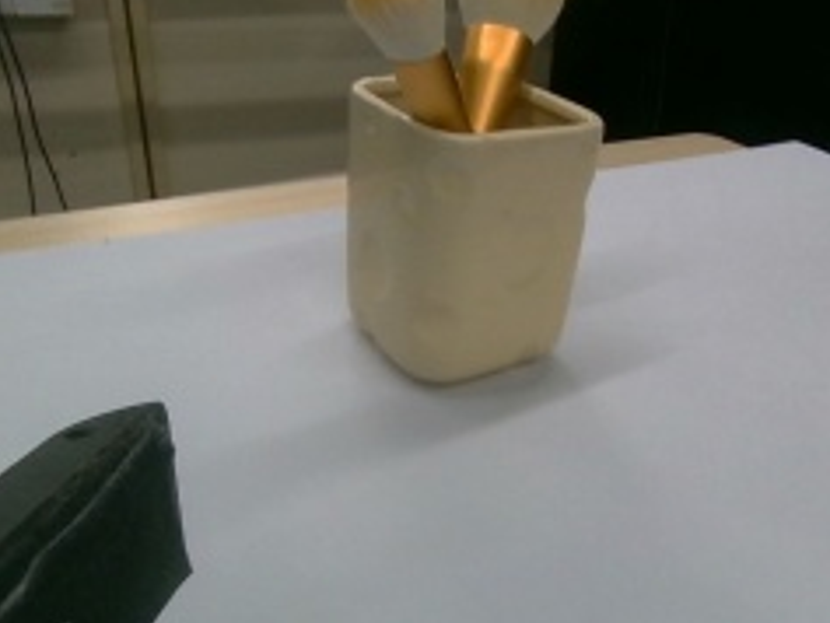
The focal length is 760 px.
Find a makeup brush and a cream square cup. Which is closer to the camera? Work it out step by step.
Makeup brush: pixel (502, 29), depth ~ 31.2 cm
Cream square cup: pixel (464, 197), depth ~ 26.9 cm
Comparison: 26.9 < 31.2
Closer: cream square cup
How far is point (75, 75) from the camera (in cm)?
129.5
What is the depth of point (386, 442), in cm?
29.2
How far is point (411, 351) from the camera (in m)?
0.311
